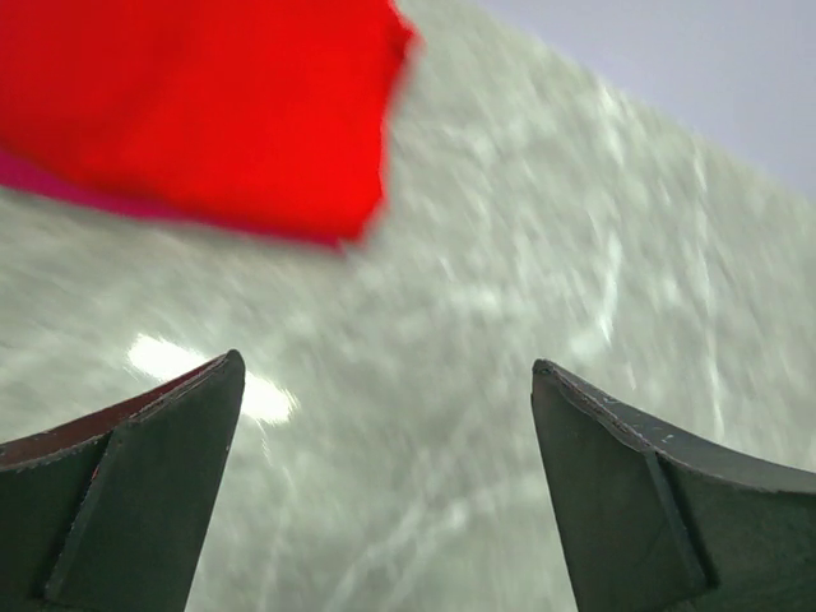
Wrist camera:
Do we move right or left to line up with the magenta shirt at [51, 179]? Confirmed: left.
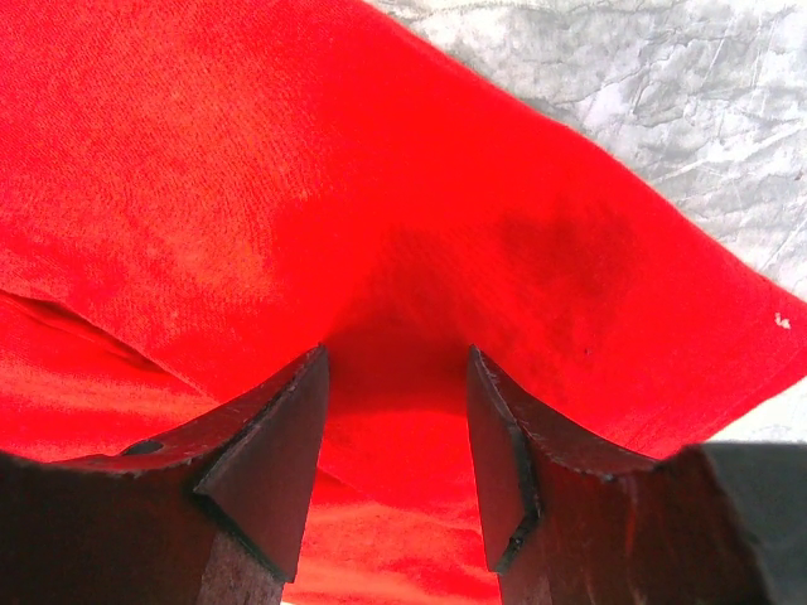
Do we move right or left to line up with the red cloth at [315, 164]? Confirmed: left.
